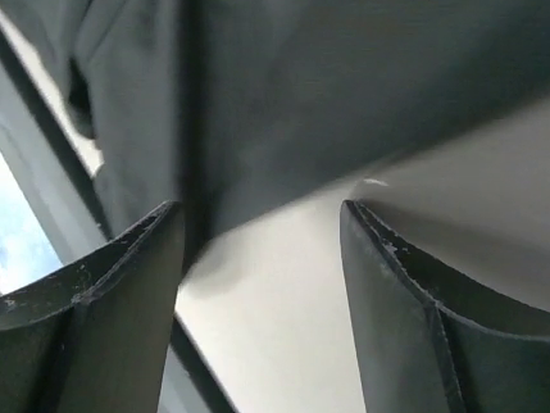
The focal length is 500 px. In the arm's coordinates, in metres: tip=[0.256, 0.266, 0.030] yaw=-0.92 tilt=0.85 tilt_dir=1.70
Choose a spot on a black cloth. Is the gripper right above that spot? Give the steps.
Black cloth: at (267, 12)
Going straight down, the gripper lands at: (300, 189)
Error right in the image ~ -0.010 m
Error up in the image ~ 0.055 m
Image right, in the arm's axes = (cos(yaw), sin(yaw)) = (cos(-0.92), sin(-0.92)) = (0.606, -0.796)
Image up, in the arm's axes = (-sin(yaw), cos(yaw)) = (0.796, 0.606)
Move = error right * image right + error up * image up = -0.010 * (0.606, -0.796) + 0.055 * (0.796, 0.606) = (0.038, 0.041) m
New position = tip + move = (0.256, 0.266) + (0.038, 0.041) = (0.294, 0.307) m
Distance to move = sqrt(0.038**2 + 0.041**2) = 0.056 m
Lined up (within 0.02 m)? 0.056 >= 0.02, so no
